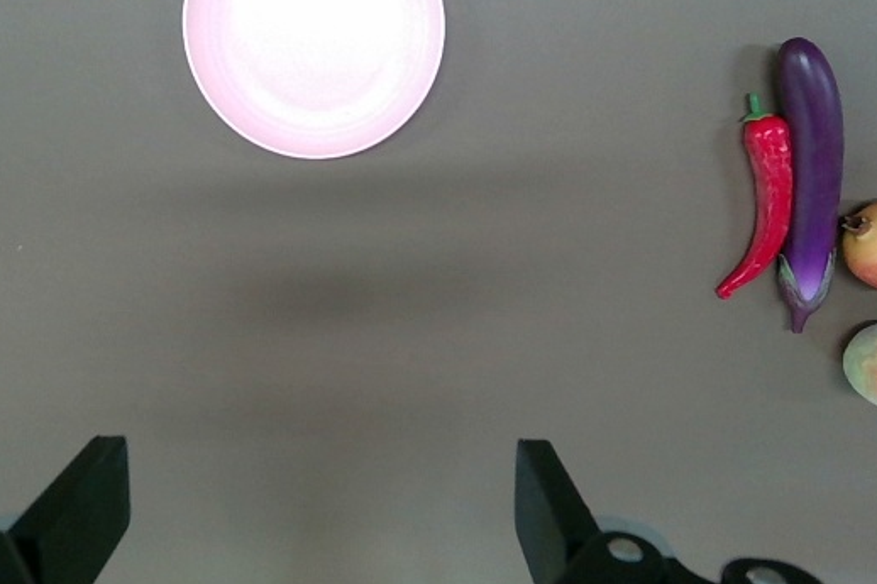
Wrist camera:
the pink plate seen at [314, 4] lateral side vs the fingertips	left
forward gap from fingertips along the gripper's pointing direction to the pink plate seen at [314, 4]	35.6 centimeters
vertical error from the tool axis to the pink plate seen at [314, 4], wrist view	18.6 centimeters up
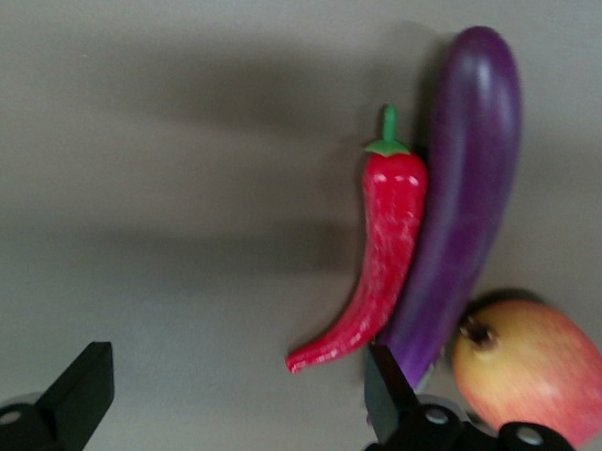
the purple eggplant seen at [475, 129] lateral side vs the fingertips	right
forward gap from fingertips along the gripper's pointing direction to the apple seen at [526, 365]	4.9 centimeters
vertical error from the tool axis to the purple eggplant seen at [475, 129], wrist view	8.7 centimeters up
